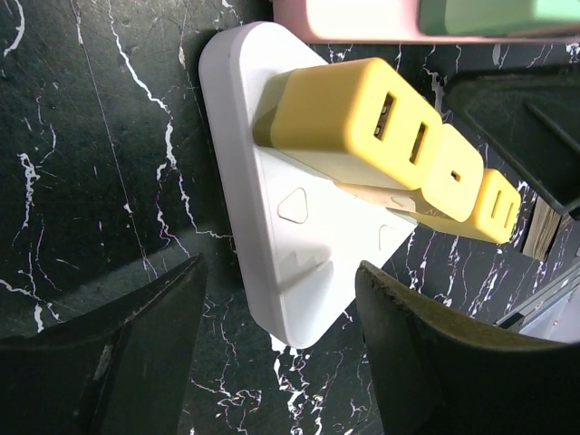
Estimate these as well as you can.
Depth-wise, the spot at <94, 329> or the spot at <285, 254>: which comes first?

the spot at <94, 329>

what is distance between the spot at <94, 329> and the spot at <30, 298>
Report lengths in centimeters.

approx. 8.9 cm

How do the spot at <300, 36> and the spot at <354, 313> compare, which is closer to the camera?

the spot at <300, 36>

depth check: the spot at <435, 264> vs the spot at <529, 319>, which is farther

the spot at <529, 319>

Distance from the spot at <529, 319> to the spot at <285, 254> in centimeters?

approx. 57.1 cm

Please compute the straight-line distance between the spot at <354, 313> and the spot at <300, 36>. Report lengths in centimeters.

approx. 20.1 cm

